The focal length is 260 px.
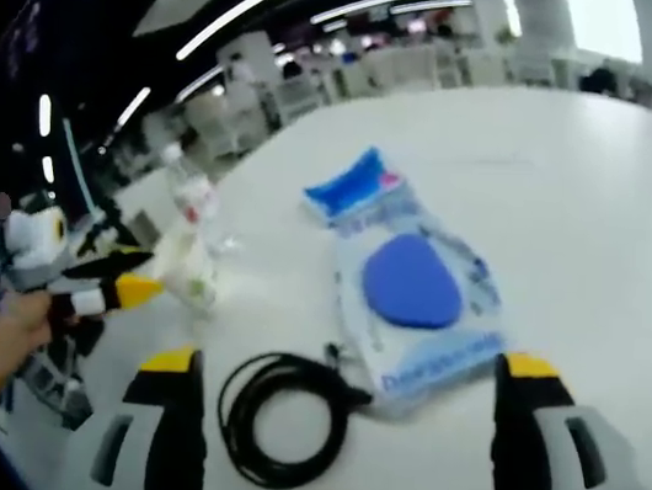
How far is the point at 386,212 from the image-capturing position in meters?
0.284

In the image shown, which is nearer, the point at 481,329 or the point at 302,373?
the point at 481,329

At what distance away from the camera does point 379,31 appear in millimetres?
2331

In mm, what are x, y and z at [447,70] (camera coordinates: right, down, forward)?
(1281, -1901, 2152)

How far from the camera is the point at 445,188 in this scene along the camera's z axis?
0.310 meters

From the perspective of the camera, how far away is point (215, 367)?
0.226m

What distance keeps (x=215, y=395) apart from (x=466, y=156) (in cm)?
45.6

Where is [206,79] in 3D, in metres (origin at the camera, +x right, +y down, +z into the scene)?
(-2.395, -3.165, 3.934)

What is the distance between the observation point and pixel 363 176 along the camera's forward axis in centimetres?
35.8

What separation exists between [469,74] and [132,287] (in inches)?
124.58

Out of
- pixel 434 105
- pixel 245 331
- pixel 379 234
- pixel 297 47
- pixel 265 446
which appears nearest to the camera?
pixel 265 446

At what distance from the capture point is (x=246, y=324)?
0.258 metres

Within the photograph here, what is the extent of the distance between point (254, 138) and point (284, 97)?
63.4 centimetres

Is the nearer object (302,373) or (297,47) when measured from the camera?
(302,373)

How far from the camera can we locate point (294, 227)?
36.1cm

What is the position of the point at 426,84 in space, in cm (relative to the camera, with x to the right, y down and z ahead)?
(69.8, -115.4, 151.5)

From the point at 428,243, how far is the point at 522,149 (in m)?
0.280

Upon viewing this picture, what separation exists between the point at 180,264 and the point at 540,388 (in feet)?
0.957

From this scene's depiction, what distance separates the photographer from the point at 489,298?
0.175 metres

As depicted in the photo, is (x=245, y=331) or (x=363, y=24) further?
(x=363, y=24)

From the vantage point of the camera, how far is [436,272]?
0.210m

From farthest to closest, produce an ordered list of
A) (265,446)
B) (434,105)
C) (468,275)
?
(434,105) > (468,275) > (265,446)

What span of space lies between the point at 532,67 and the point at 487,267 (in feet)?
10.263
